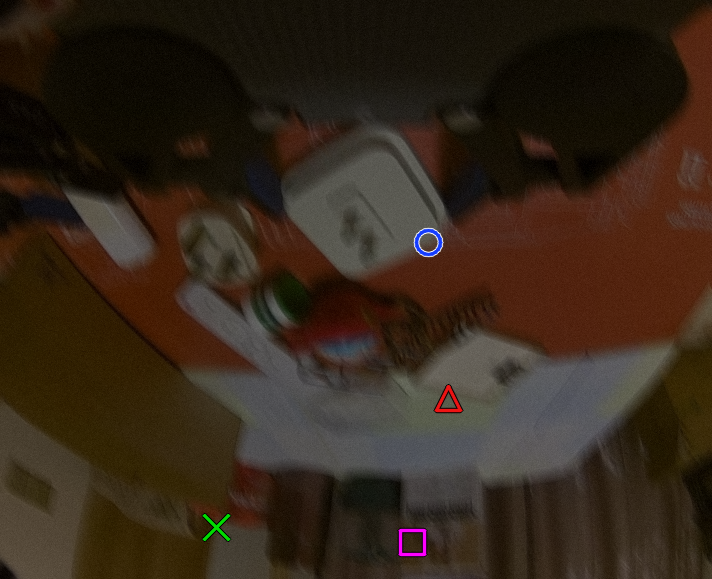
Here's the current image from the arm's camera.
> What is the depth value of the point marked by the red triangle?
31.6 cm.
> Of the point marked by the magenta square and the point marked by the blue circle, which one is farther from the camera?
The point marked by the magenta square.
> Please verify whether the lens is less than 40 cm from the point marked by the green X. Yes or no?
No.
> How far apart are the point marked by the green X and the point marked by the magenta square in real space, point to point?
47.0 cm.
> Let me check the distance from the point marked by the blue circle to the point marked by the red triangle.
22.3 cm.
